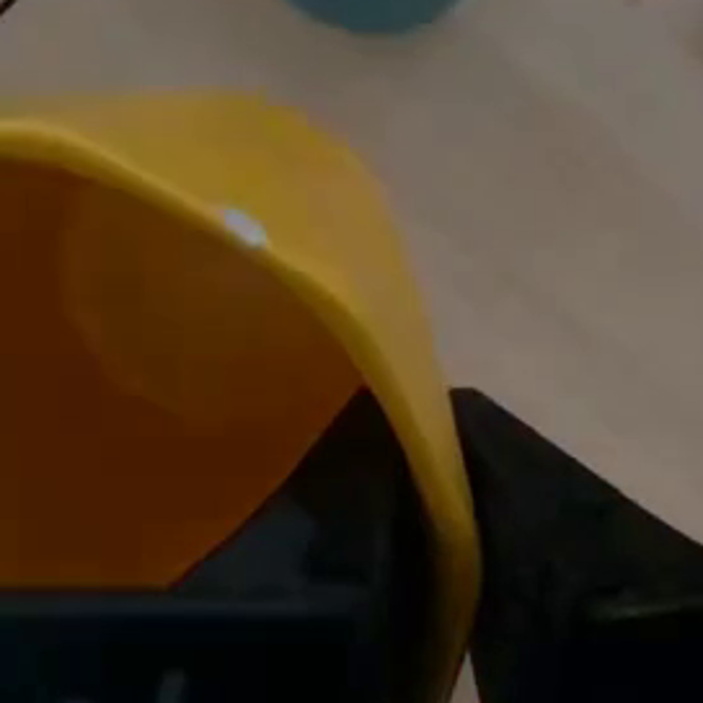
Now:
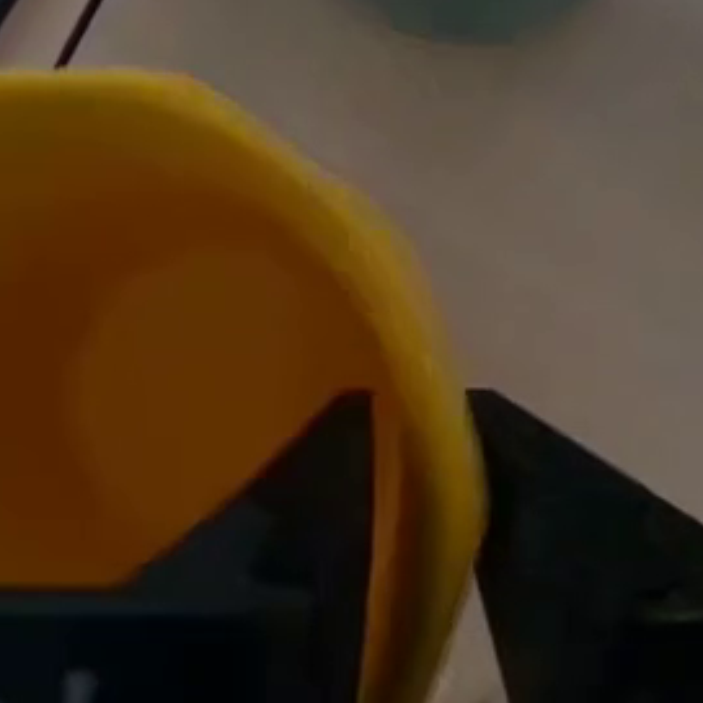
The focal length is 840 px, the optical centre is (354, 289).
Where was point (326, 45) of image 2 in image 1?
[251, 13]
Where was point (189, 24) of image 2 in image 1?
out of view
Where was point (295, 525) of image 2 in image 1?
on the gripper
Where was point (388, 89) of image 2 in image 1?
[292, 54]
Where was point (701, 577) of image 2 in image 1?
on the gripper
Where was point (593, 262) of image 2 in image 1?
[419, 203]
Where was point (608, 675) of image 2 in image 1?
on the gripper
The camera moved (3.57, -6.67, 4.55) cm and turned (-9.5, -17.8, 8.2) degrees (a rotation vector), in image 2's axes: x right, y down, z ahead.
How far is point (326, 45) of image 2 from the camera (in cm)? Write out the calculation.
Same point in image 1: (251, 13)
Lens distortion: small
With the camera's turn undone = (251, 13) rotated by (9.5, 17.8, -8.2) degrees = (464, -153)
Parallax in y = -153 - 45 = -198 px
Pixels from centre = -153 - 289 = -442 px
Depth = (focal length * move down - pixels from centre * move ahead) / parallax = (840 * (-6.67) - (-442) * 4.55) / (-198) = (-5602.8 - (-2011.1)) / (-198) = -3591.7 / (-198) = 18.1 cm
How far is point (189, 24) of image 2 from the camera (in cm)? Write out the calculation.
Same point in image 1: out of view, so can't triangulate
Estimated depth ≈ 18.2 cm
